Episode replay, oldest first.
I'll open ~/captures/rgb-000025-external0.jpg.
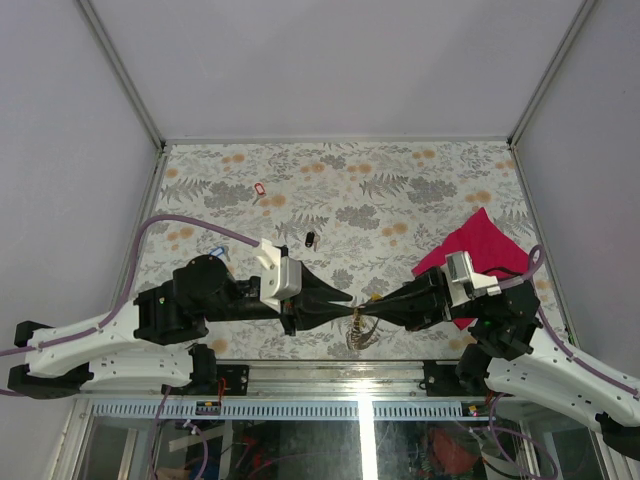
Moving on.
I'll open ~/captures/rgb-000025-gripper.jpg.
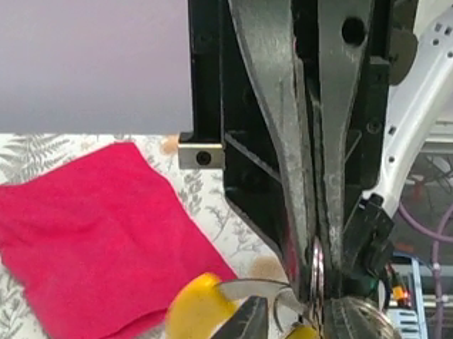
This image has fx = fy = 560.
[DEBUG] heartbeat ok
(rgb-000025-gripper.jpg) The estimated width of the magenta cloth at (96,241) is twenty-one centimetres.
